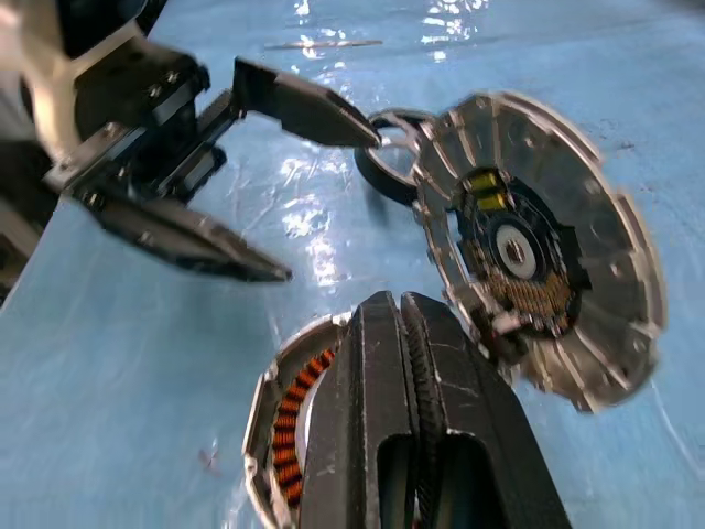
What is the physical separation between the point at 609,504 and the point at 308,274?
0.16m

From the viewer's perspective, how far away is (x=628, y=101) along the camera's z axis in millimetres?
329

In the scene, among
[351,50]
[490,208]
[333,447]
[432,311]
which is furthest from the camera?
[351,50]

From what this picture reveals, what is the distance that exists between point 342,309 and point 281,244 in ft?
0.20

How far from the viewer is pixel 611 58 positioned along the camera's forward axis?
37.7 centimetres

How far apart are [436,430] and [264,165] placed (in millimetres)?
275

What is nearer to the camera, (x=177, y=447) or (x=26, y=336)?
(x=177, y=447)

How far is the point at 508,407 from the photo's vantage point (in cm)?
6.7

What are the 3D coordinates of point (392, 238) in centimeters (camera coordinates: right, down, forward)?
(2.6, -1.7, 25.1)

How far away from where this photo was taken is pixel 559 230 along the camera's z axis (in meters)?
0.11

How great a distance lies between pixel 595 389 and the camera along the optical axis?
0.11m

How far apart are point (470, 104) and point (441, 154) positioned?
22mm

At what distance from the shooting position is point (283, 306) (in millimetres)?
225

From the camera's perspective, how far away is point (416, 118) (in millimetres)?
280

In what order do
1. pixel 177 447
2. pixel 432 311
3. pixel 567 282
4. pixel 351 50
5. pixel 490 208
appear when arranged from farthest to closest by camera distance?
pixel 351 50
pixel 177 447
pixel 490 208
pixel 567 282
pixel 432 311

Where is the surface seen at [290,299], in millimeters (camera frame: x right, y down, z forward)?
(-30, 17, 228)

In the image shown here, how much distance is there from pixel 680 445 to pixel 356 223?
0.597ft

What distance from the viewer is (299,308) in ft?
0.73

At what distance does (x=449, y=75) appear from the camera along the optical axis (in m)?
0.38

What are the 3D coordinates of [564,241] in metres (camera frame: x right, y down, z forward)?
(0.053, -0.006, 0.105)

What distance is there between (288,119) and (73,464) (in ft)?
0.57

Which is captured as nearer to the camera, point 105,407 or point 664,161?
point 105,407

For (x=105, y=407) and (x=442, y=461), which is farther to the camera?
(x=105, y=407)
